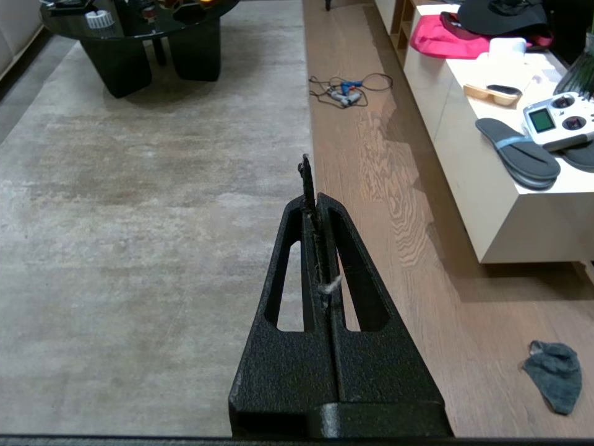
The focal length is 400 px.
is point [404, 21] further away than 0.92m from cam

Yep

Which is closer to where the photo was taken from, point [92, 46] or point [247, 215]?

Point [247, 215]

Compute the depth of point [291, 125] in camera coordinates. Report lengths in m.

1.82m

For this image, determine the depth of point [143, 135]. Report lengths in m.

1.77m

What is the distance between the camera and point [362, 42]? Report lengths in m.

2.36m

